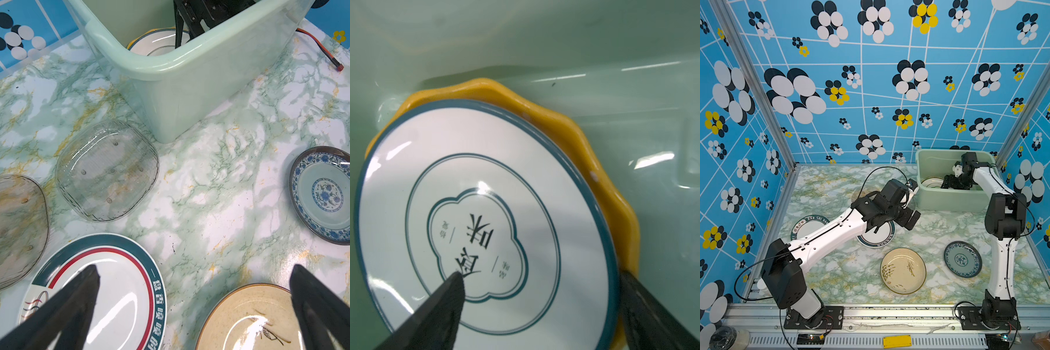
From where the picture was taken, the red-and-teal-banded plate located at (125, 287) is about 0.272 meters away.
To reach the red-and-teal-banded plate located at (125, 287), the hand has to go left.
In the wrist camera image, the vertical offset of the red-and-teal-banded plate located at (125, 287) from the gripper's pointing line is 0.177 meters down.
